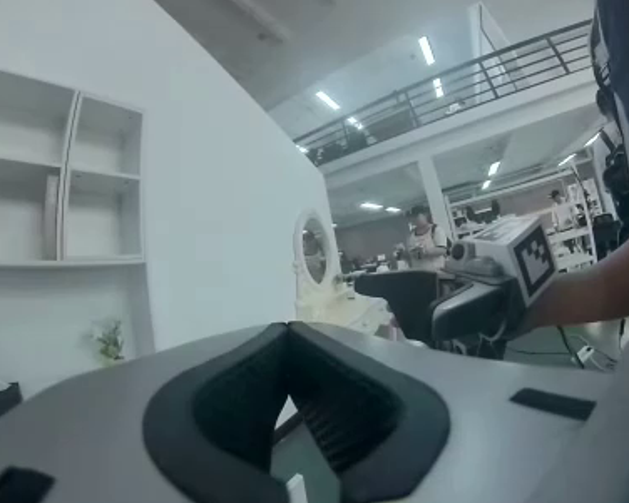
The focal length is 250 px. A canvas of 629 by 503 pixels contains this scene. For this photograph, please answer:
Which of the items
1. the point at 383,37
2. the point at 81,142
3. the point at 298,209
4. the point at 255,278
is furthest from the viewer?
the point at 383,37

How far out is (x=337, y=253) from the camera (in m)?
2.904

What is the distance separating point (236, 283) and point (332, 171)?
3.381 meters

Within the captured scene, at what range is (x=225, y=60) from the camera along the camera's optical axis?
10.865 feet

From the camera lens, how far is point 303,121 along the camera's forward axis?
4247mm

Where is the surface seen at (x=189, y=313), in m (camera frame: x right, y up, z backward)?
(-0.628, -0.338, -1.209)

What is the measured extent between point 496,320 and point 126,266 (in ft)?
3.922

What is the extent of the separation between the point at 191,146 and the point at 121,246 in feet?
2.683

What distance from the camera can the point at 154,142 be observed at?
1144mm

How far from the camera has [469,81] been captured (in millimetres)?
3421

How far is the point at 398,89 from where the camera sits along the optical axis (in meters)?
3.923

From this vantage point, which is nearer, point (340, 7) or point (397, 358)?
point (397, 358)

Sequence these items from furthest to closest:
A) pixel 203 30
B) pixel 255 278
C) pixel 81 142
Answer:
pixel 203 30
pixel 255 278
pixel 81 142

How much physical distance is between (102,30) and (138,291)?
4.971 ft

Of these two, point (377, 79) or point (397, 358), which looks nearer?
point (397, 358)

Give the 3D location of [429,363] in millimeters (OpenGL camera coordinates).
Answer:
(35, -35, -74)

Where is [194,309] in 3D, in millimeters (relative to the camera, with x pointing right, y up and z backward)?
(-615, -325, -1241)

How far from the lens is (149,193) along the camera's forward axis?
109.5 cm

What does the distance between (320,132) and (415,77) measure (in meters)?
2.062

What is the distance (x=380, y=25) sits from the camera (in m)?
3.207

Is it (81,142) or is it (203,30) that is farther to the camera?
(203,30)

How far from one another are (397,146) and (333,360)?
171.26 inches

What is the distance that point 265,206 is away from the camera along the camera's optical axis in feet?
6.480
